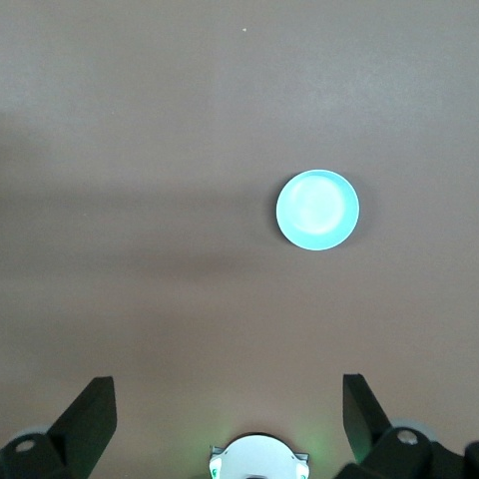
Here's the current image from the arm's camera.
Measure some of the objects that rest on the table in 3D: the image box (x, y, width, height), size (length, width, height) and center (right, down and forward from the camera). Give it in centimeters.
- light blue round bowl: [276, 170, 83, 80], [11.8, 11.7, 3.2], [11.9, -4.6, 58.9] cm

